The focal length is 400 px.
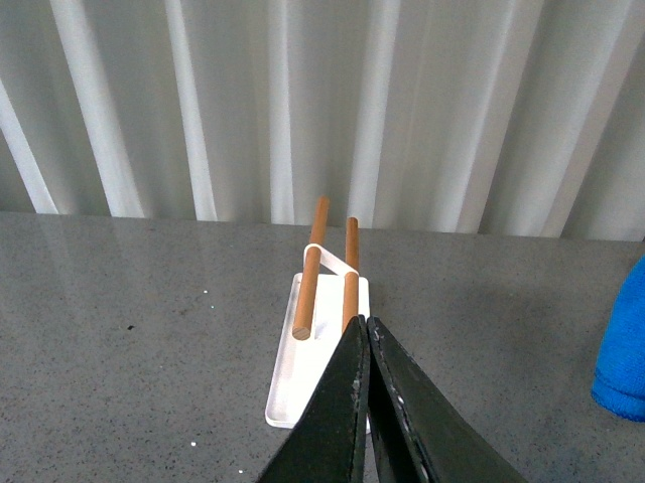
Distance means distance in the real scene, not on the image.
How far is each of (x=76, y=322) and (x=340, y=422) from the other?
1.772 ft

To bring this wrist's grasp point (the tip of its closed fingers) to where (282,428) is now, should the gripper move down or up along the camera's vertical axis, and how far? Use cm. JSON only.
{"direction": "down", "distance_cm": 15.1}

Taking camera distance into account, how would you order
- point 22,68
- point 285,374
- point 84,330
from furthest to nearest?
point 22,68
point 84,330
point 285,374

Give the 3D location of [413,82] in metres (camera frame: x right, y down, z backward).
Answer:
(0.138, -0.251, -0.607)

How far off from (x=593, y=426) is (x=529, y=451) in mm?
83

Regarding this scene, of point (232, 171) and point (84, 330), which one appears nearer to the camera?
point (84, 330)

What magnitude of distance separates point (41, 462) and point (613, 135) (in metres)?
0.878

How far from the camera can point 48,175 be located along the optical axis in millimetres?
703

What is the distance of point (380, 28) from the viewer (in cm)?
55.8

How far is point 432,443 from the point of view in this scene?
61 mm

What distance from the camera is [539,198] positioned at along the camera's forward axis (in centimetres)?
69.7

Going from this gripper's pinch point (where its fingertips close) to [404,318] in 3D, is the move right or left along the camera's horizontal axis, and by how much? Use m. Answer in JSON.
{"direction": "right", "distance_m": 0.099}

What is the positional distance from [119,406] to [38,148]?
19.97 inches

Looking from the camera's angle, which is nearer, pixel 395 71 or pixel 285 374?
pixel 285 374

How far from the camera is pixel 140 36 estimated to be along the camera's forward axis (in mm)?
604

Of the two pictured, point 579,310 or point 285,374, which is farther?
point 579,310

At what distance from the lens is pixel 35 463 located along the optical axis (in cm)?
34.6

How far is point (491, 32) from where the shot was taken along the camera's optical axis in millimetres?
556

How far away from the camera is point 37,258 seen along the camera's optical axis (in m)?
0.619

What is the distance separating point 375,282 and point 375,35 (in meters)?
0.354

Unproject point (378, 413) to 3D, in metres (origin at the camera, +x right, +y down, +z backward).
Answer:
(0.011, 0.033, -0.080)

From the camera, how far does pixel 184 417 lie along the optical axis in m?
0.391

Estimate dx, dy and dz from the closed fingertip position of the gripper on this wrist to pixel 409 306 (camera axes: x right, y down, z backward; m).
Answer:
(0.111, 0.059, -0.449)

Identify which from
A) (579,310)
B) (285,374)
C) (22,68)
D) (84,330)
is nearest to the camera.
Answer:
(285,374)

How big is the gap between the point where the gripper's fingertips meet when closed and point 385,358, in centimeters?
2.1

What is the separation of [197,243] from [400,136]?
1.248 ft

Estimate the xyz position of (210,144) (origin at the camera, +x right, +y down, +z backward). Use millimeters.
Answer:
(-182, -167, -649)
